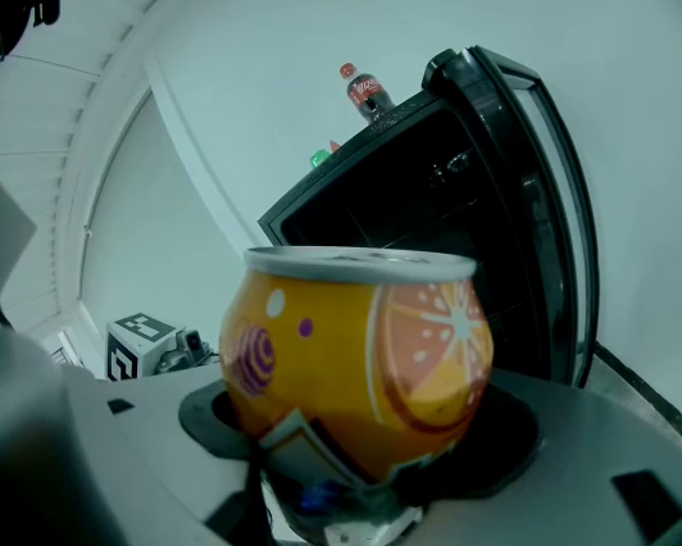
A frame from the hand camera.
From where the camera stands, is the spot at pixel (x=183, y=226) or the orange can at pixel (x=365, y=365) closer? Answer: the orange can at pixel (x=365, y=365)
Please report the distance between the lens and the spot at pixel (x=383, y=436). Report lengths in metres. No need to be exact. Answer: 0.07 metres
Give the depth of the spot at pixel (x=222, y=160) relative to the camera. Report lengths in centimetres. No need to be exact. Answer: 66 centimetres
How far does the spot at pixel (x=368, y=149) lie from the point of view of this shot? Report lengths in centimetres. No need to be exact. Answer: 23 centimetres
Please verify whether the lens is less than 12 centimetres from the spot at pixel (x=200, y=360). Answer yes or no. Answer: no
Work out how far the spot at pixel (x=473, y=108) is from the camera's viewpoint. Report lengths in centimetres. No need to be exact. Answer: 14 centimetres
